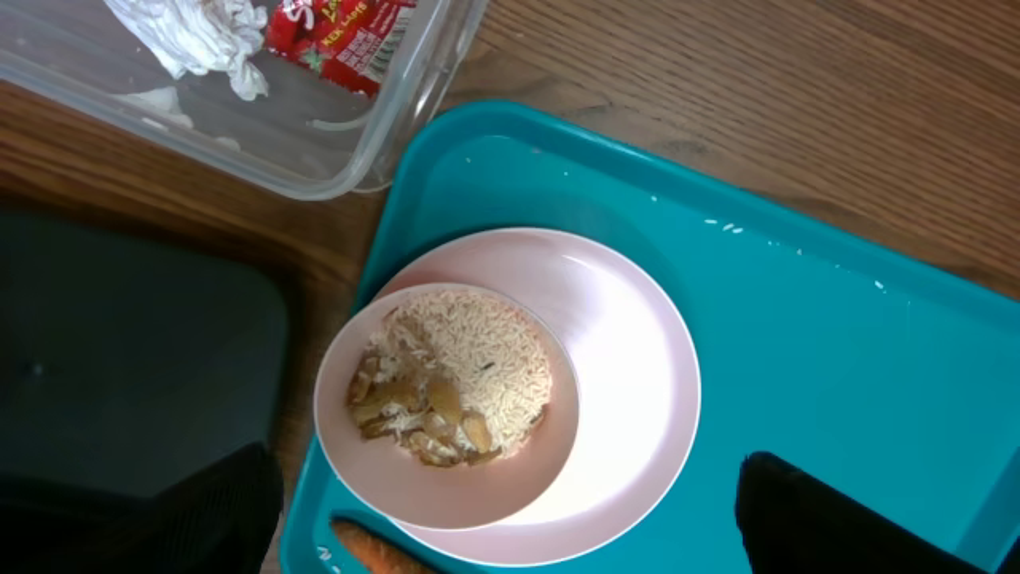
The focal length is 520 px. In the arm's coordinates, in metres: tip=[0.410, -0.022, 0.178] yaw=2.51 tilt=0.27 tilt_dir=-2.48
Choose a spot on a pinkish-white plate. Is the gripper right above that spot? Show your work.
Pinkish-white plate: at (603, 305)
Spot straight below the gripper: (483, 293)
Gap right in the picture ≈ 0.062 m
Gap up in the picture ≈ -0.009 m
Picture right, in the arm's axes = (cos(yaw), sin(yaw)) = (cos(2.51), sin(2.51)) = (-0.807, 0.590)
Picture up, in the arm's axes = (-sin(yaw), cos(yaw)) = (-0.590, -0.807)
Move = gap right * picture right + gap up * picture up = 0.062 * (-0.807, 0.590) + (-0.009) * (-0.590, -0.807) = (-0.045, 0.044) m
Target = tip + move = (0.410, -0.022) + (-0.045, 0.044) = (0.365, 0.022) m
Length of the move = sqrt((-0.045)^2 + 0.044^2) = 0.063 m
Lined up (within 0.02 m)? 0.063 >= 0.02, so no
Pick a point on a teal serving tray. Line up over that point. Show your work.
Teal serving tray: at (858, 348)
Spot straight below the gripper: (483, 293)
Gap right in the picture ≈ 0.215 m
Gap up in the picture ≈ -0.036 m
Picture right, in the arm's axes = (cos(yaw), sin(yaw)) = (cos(2.51), sin(2.51)) = (-0.807, 0.590)
Picture up, in the arm's axes = (-sin(yaw), cos(yaw)) = (-0.590, -0.807)
Move = gap right * picture right + gap up * picture up = 0.215 * (-0.807, 0.590) + (-0.036) * (-0.590, -0.807) = (-0.152, 0.156) m
Target = tip + move = (0.410, -0.022) + (-0.152, 0.156) = (0.258, 0.134) m
Length of the move = sqrt((-0.152)^2 + 0.156^2) = 0.218 m
Lined up already (within 0.02 m)? 0.218 >= 0.02, so no
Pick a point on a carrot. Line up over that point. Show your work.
Carrot: at (362, 542)
Spot straight below the gripper: (483, 293)
Gap right in the picture ≈ -0.068 m
Gap up in the picture ≈ -0.146 m
Picture right, in the arm's axes = (cos(yaw), sin(yaw)) = (cos(2.51), sin(2.51)) = (-0.807, 0.590)
Picture up, in the arm's axes = (-sin(yaw), cos(yaw)) = (-0.590, -0.807)
Move = gap right * picture right + gap up * picture up = -0.068 * (-0.807, 0.590) + (-0.146) * (-0.590, -0.807) = (0.141, 0.078) m
Target = tip + move = (0.410, -0.022) + (0.141, 0.078) = (0.551, 0.056) m
Length of the move = sqrt(0.141^2 + 0.078^2) = 0.161 m
Lined up already (within 0.02 m)? 0.161 >= 0.02, so no
